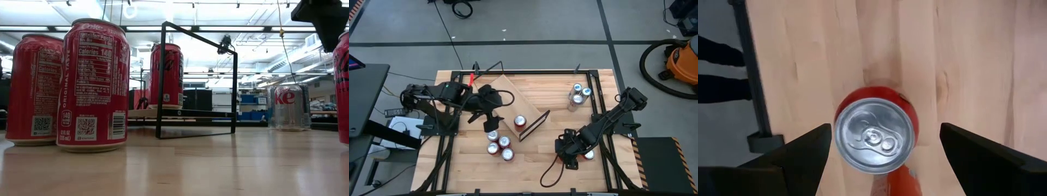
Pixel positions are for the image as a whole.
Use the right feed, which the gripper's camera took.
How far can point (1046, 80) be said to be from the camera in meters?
0.21

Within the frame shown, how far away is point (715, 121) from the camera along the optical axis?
12.36 inches

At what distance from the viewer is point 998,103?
221 millimetres

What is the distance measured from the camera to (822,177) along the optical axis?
26.8cm

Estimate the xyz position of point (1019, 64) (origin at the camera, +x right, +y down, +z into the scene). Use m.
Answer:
(0.177, -0.041, 0.211)

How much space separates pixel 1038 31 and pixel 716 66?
16.80 inches

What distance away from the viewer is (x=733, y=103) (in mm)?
294

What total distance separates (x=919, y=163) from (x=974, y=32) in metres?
0.18

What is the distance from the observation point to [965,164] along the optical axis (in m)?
0.08

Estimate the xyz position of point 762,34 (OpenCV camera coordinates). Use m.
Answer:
(-0.148, -0.088, 0.240)

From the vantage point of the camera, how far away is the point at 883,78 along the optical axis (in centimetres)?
23.2

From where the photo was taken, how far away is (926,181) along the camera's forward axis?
251mm

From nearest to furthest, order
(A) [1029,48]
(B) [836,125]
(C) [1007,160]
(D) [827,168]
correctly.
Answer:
1. (C) [1007,160]
2. (B) [836,125]
3. (A) [1029,48]
4. (D) [827,168]

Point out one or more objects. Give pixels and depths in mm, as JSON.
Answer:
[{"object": "red can", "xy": [875, 136], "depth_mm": 117}]

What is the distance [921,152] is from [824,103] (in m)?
0.15

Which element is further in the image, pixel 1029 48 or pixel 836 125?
pixel 1029 48

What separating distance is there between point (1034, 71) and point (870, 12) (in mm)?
211

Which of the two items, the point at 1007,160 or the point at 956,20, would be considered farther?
the point at 956,20
